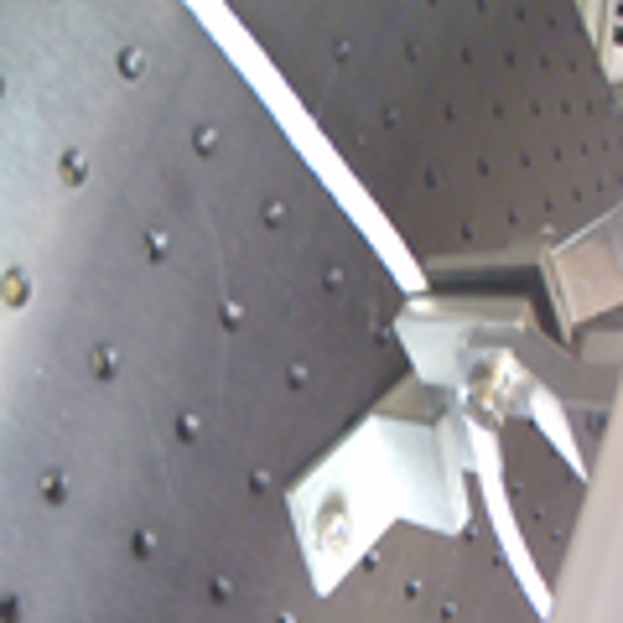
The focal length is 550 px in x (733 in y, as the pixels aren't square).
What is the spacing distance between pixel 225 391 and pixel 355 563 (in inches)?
2.47

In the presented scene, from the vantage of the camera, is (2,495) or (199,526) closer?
(2,495)

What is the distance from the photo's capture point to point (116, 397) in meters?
0.120

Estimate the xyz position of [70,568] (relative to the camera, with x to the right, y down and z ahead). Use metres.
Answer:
(-0.055, 0.044, 0.112)

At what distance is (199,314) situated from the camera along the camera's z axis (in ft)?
0.439

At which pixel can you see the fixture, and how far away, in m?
(397, 480), 0.167 m

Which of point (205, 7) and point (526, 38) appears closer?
point (205, 7)

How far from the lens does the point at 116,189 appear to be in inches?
4.76

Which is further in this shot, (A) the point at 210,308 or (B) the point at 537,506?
(B) the point at 537,506

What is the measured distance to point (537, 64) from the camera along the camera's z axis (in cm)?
24.1

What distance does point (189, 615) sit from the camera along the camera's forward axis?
0.130 m

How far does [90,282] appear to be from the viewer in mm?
117

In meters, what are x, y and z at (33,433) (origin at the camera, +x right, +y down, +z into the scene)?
(-0.061, 0.020, 0.108)

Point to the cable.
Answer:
(303, 137)

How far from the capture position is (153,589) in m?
0.124

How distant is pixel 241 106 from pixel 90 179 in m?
0.044

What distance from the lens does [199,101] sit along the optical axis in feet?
0.439

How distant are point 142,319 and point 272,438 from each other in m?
0.044
